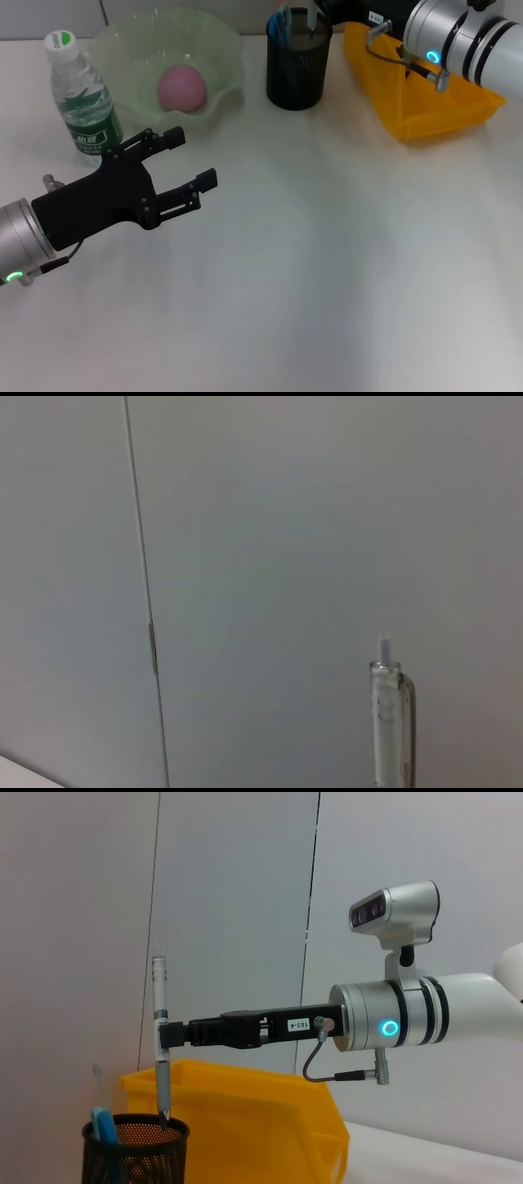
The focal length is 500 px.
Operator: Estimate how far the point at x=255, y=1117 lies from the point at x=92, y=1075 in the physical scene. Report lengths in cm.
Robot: 17.9 cm
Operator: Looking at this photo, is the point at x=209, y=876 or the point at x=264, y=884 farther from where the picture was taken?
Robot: the point at x=264, y=884
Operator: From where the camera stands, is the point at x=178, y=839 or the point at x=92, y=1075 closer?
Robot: the point at x=92, y=1075
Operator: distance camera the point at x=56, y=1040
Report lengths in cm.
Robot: 47.4 cm
